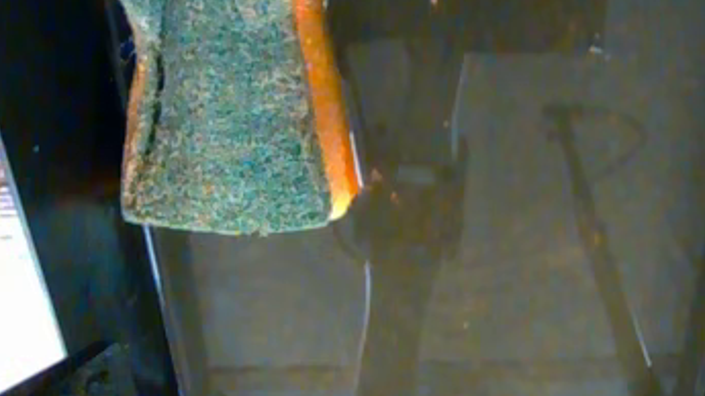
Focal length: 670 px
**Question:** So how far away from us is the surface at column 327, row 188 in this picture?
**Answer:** Roughly 5.8 in

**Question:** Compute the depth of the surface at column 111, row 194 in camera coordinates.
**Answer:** Roughly 7.5 in

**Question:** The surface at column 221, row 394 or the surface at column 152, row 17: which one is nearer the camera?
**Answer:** The surface at column 152, row 17

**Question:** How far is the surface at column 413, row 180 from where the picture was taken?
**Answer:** Roughly 7.4 in

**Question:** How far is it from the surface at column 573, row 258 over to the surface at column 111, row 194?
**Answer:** Roughly 5.2 in

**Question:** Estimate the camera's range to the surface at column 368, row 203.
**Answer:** Roughly 7.7 in

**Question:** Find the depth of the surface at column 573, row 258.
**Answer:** Roughly 7.6 in

